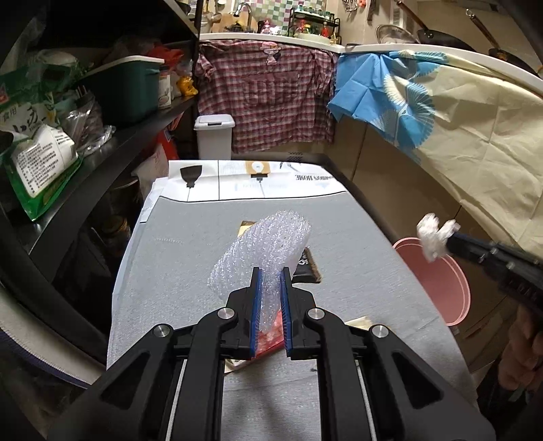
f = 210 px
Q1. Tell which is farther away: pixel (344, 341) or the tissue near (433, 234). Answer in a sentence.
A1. For pixel (344, 341) versus the tissue near (433, 234), the deeper object is the tissue near (433, 234).

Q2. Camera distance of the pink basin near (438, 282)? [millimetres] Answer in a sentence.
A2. Measured from the camera, the pink basin near (438, 282) is 411 mm away.

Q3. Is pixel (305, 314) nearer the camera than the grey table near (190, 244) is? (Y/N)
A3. Y.

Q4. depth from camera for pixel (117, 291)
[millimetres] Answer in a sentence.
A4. By my estimate, pixel (117, 291) is 214 mm from the camera.

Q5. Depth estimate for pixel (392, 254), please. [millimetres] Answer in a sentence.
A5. From where the picture was taken, pixel (392, 254) is about 328 mm away.

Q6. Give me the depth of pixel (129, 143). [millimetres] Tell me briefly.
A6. The z-distance from the camera to pixel (129, 143) is 285 mm.

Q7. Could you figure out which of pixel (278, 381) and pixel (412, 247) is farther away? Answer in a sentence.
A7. Depth comparison of pixel (278, 381) and pixel (412, 247): the farther is pixel (412, 247).

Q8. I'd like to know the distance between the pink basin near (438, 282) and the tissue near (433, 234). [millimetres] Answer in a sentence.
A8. The tissue near (433, 234) lies at a distance from the pink basin near (438, 282) of about 429 mm.

